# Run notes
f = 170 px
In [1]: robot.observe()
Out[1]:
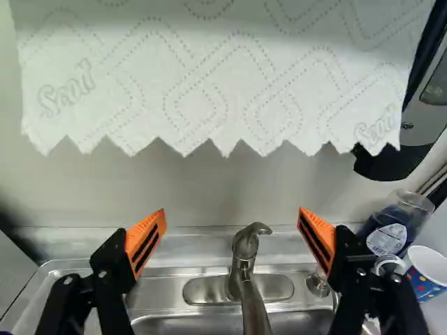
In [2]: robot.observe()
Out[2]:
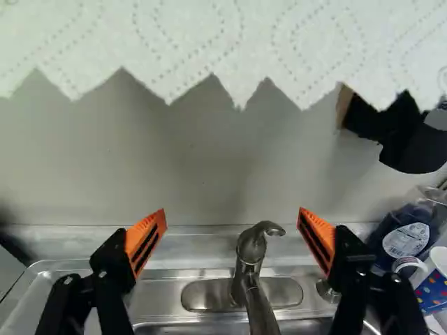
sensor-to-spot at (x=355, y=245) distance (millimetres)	113
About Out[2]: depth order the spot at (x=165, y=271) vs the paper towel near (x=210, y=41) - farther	spot at (x=165, y=271)
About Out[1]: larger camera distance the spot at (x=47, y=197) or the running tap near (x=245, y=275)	spot at (x=47, y=197)
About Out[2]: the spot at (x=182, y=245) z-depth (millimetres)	393
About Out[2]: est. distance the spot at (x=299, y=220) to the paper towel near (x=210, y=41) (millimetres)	175
